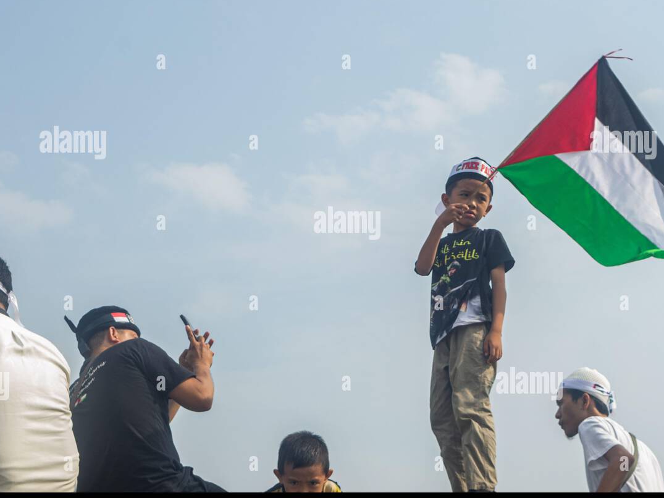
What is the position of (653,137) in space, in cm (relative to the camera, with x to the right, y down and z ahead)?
(252, -87, 695)

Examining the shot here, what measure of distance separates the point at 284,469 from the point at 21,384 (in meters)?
1.68

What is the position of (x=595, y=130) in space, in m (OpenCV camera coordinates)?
(2.05, -0.92, 6.92)

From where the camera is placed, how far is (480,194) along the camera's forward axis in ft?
20.5

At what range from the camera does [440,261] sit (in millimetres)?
6152

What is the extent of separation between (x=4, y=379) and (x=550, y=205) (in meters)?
4.08

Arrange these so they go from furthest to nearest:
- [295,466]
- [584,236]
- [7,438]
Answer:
[584,236], [295,466], [7,438]

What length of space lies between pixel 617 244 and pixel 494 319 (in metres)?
1.48

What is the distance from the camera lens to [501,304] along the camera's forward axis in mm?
5817

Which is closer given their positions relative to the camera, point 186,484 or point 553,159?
point 186,484

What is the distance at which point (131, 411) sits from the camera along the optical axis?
4.94m

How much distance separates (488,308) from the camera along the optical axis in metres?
5.85

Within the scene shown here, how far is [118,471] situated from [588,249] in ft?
12.4

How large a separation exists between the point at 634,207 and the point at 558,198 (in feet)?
1.94

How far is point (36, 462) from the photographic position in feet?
15.2

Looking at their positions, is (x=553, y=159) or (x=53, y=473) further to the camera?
(x=553, y=159)

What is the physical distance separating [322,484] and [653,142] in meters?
3.73

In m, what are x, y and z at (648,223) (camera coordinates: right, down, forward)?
(2.41, -0.20, 6.76)

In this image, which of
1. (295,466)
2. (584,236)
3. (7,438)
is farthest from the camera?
(584,236)

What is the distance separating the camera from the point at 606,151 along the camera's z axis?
690cm

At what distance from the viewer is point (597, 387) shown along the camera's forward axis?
5.60 meters

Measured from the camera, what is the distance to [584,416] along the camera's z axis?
5.60 m

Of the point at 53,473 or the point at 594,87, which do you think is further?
the point at 594,87
